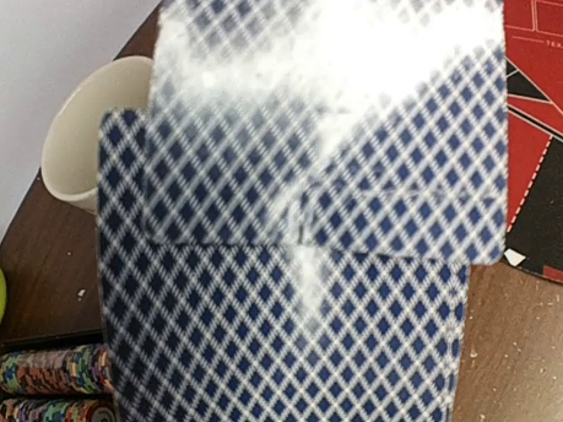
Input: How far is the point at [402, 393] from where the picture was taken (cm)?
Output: It's roughly 6.1 centimetres from the lens.
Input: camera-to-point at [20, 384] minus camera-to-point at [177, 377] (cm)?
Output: It's 22.7 centimetres farther away.
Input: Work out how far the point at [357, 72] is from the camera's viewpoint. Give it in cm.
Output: Around 5.8 centimetres.
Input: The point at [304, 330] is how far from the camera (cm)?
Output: Roughly 6.0 centimetres from the viewpoint.
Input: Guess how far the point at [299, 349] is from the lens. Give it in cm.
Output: I'd say 6.0 centimetres.
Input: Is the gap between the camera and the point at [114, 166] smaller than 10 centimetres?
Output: yes
